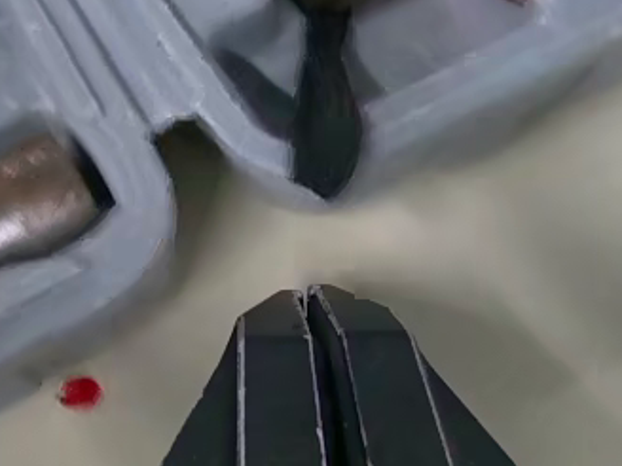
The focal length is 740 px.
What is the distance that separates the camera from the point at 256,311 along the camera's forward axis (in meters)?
0.091

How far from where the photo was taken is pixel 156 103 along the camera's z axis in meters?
0.101

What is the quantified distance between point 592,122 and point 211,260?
0.060 m

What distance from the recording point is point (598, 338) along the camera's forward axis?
0.342 feet

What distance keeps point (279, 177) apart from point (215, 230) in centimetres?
1.6

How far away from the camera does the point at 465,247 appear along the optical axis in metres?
0.108

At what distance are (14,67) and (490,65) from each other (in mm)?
68

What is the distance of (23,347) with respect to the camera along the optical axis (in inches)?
3.40

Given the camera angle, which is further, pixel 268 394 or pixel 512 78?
pixel 512 78

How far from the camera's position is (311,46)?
104 mm

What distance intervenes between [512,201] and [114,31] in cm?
6.2

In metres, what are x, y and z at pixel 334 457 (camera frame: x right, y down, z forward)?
(0.002, 0.020, 0.067)

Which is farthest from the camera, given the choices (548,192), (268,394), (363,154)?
(548,192)

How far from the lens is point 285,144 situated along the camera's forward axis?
0.319 feet

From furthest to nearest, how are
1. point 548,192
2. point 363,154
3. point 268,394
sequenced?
point 548,192
point 363,154
point 268,394

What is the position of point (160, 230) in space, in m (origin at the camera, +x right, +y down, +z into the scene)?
(-0.019, 0.000, 0.092)

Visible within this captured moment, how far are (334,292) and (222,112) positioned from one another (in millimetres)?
28

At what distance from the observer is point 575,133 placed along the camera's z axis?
0.377 feet

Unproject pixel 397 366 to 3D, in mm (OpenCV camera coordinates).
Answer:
(8, 13, 76)

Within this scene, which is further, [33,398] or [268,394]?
[33,398]

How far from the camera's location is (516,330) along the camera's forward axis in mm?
104

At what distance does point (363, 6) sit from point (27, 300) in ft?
0.212
